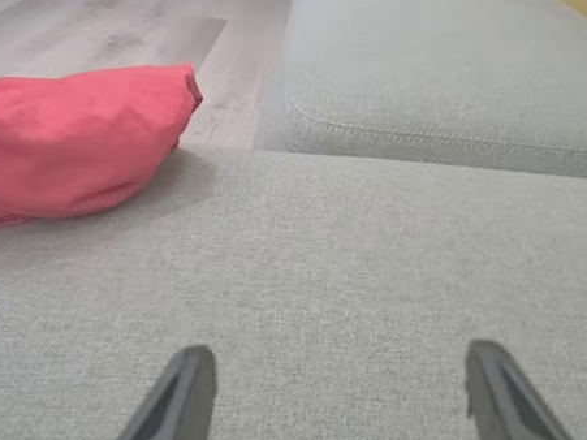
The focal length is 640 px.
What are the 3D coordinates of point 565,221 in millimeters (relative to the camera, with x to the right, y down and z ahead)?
(166, 1, 381)

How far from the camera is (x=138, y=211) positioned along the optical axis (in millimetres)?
364

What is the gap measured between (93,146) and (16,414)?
0.152m

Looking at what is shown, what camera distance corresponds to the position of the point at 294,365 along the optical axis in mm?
255

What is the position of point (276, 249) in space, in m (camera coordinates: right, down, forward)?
(-0.008, 0.016, 0.331)

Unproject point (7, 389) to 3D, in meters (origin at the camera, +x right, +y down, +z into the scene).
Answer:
(-0.108, 0.064, 0.241)

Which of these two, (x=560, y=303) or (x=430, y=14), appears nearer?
(x=560, y=303)

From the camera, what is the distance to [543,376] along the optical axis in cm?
25.2

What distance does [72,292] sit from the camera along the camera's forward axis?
11.63 inches

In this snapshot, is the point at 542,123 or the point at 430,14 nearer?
the point at 542,123

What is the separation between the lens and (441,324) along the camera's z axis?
28.1cm

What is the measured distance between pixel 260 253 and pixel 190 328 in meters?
0.068

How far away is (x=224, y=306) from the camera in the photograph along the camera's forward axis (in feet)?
0.940

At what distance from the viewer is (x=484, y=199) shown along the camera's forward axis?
40.7cm

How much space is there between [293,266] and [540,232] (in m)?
0.153

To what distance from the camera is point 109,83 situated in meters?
0.373

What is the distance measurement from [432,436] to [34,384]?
15.2 cm

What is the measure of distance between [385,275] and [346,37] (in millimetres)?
578

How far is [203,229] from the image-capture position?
1.144ft

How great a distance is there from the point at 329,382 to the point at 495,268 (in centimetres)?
12.5

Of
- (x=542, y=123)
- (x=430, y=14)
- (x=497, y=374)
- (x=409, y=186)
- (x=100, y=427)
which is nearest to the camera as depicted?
(x=497, y=374)

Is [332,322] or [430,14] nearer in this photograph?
[332,322]

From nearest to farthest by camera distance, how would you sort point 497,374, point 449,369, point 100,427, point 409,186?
1. point 497,374
2. point 100,427
3. point 449,369
4. point 409,186
